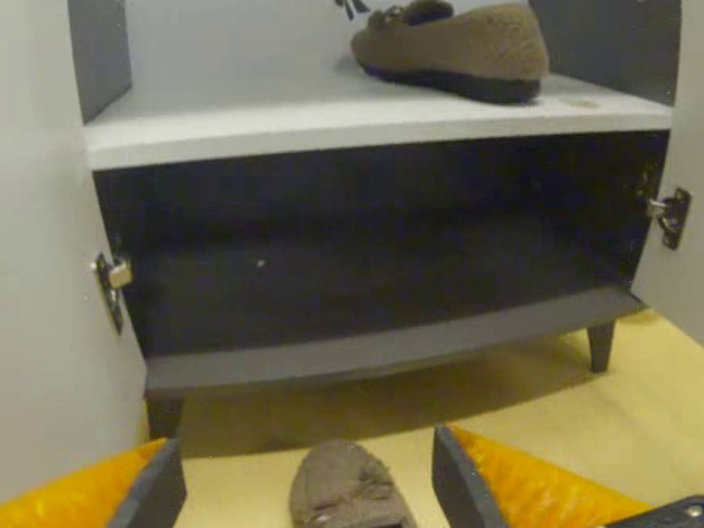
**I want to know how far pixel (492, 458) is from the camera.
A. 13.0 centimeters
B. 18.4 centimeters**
A

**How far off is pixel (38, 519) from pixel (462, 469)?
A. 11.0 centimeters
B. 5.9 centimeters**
A

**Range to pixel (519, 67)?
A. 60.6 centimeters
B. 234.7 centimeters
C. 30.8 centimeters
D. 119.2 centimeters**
C

